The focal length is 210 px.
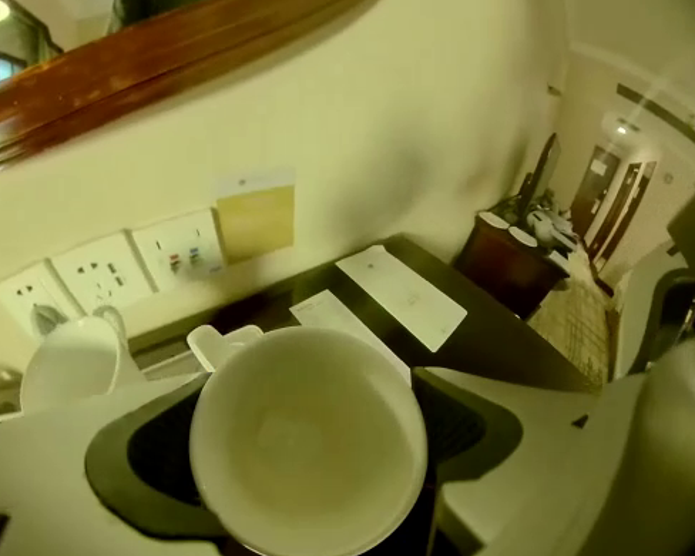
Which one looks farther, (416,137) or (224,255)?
(416,137)

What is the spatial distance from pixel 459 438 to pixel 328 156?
30.2 centimetres

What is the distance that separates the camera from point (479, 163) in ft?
2.108

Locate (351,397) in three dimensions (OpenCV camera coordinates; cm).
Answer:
(0.3, 5.9, 10.1)

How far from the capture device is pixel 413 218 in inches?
20.76

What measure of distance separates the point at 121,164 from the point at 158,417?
0.205 meters

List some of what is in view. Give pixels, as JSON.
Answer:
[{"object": "cup", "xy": [306, 441]}]

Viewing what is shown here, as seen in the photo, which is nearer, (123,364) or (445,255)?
(123,364)

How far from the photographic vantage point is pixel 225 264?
0.250 m

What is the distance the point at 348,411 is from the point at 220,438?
6.0 cm

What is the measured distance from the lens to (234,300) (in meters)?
0.290

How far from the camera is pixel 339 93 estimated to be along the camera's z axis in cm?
21.3

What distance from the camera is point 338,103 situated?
0.220 metres

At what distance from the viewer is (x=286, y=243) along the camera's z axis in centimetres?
30.3

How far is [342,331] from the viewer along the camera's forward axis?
0.931 feet

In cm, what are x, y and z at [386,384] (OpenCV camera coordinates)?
(2.1, 5.3, 10.4)

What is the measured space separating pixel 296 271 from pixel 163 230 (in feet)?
0.697

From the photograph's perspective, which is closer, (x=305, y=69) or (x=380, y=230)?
(x=305, y=69)
